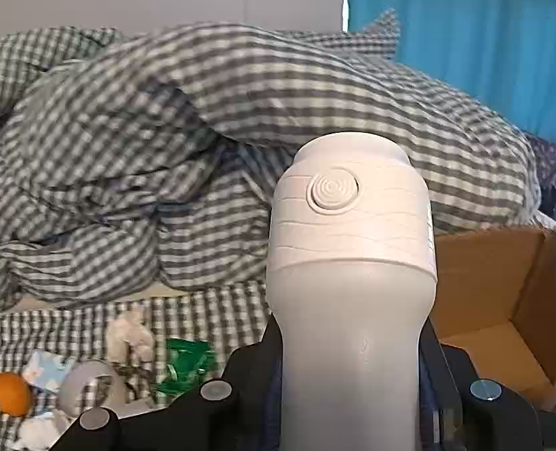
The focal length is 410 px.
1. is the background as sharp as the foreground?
no, a bit softer
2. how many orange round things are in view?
just one
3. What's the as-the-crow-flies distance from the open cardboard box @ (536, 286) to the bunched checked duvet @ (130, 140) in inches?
19.9
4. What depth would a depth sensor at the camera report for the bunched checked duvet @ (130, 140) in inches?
18.4
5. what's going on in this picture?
A white bottle-like container with a round button-like emblem is between the dark gripper fingers, in front of a bed with checked bedding, some small clutter and an open cardboard box.
